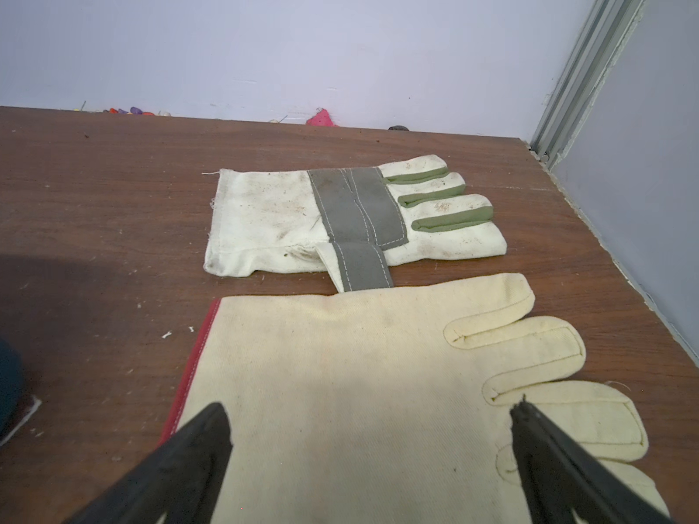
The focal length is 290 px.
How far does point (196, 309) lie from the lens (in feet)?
0.699

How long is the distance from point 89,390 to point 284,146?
29.0cm

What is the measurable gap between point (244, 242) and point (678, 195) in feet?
1.286

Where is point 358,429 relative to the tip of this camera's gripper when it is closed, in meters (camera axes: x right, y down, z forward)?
(-0.002, 0.030, 0.054)

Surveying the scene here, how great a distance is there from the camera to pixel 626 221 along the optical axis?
0.983ft

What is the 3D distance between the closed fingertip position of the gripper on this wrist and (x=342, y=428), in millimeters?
63

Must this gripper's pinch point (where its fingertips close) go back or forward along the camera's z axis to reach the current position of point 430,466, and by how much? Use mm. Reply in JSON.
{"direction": "forward", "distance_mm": 43}

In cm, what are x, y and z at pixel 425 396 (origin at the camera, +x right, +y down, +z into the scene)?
(4.2, 6.9, 16.1)

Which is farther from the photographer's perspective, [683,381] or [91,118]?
[91,118]

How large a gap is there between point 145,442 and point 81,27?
43.7cm

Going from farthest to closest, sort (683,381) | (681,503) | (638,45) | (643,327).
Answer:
(638,45)
(643,327)
(683,381)
(681,503)

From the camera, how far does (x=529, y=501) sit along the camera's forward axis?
0.269 feet

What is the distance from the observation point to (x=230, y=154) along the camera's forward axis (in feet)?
1.163

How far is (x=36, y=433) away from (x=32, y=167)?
0.283m

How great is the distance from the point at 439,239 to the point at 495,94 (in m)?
0.283

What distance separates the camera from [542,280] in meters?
0.239

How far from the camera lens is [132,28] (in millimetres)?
349

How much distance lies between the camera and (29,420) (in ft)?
0.545

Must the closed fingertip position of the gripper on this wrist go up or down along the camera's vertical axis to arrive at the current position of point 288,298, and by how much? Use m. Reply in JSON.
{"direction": "up", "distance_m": 0.025}

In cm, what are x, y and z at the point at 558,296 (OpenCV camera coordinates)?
(17.0, 2.6, 23.0)

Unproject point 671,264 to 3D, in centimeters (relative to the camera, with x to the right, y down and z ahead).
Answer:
(29.5, 0.2, 25.0)

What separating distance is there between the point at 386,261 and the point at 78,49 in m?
0.443

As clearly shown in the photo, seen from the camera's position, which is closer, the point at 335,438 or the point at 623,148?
the point at 335,438

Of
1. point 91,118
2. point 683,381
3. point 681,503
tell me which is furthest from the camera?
point 91,118

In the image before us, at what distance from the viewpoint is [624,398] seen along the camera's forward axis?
16.1cm

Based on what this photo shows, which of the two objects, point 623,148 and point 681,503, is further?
point 623,148

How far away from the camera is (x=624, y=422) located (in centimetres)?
15.5
